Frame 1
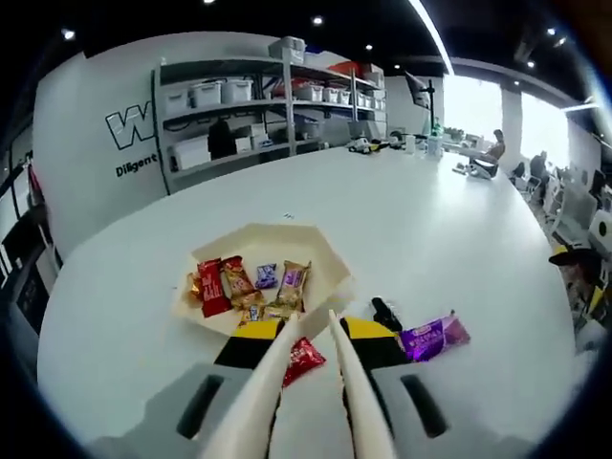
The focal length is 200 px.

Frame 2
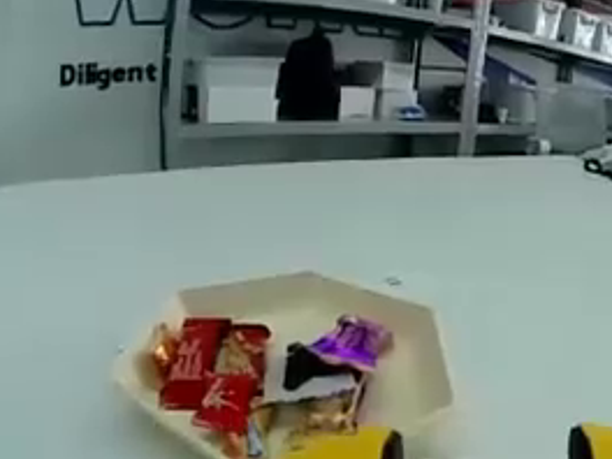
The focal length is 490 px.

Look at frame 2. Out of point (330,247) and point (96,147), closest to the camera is point (330,247).
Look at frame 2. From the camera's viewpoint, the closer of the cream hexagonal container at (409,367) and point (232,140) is the cream hexagonal container at (409,367).
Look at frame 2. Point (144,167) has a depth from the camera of 244.0 cm.
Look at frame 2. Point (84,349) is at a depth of 33.5 cm.
